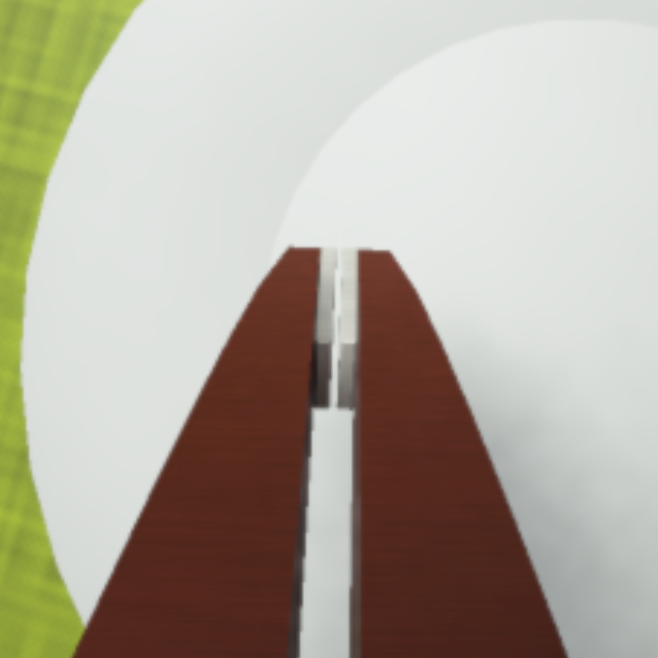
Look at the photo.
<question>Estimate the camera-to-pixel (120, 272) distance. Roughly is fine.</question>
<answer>0.22 m</answer>
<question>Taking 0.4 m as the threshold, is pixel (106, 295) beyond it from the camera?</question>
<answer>No</answer>
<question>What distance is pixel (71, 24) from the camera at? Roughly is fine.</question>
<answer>0.23 m</answer>
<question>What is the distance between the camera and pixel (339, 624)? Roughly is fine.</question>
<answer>0.22 m</answer>
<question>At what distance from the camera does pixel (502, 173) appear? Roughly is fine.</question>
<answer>0.22 m</answer>
